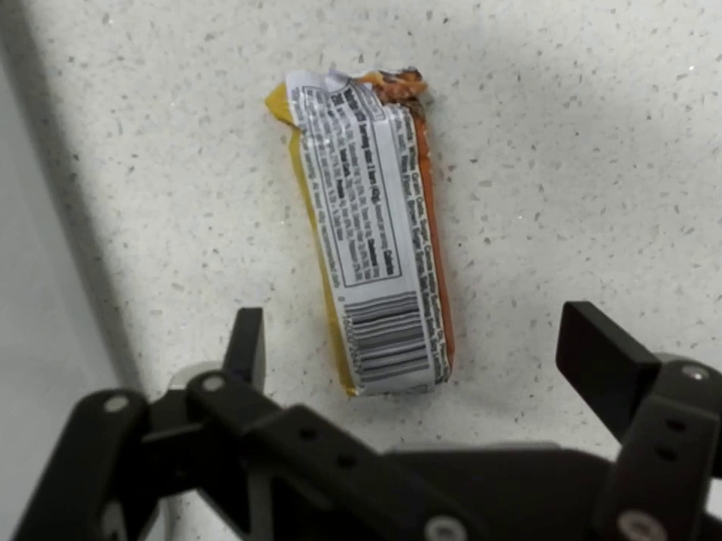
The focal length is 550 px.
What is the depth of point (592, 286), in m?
0.211
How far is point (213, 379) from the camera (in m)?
0.113
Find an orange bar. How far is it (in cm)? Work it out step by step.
Position in the image: (371, 240)
Opposite edges: (343, 73), (378, 394)
Apparent span = sqrt((378 - 343)^2 + (394 - 73)^2) = 323 px
True span ≈ 11.1 cm
Distance from the camera = focal length * true span / apparent span = 550 * 11.1 / 323 = 18.9 cm
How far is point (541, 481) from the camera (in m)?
0.086
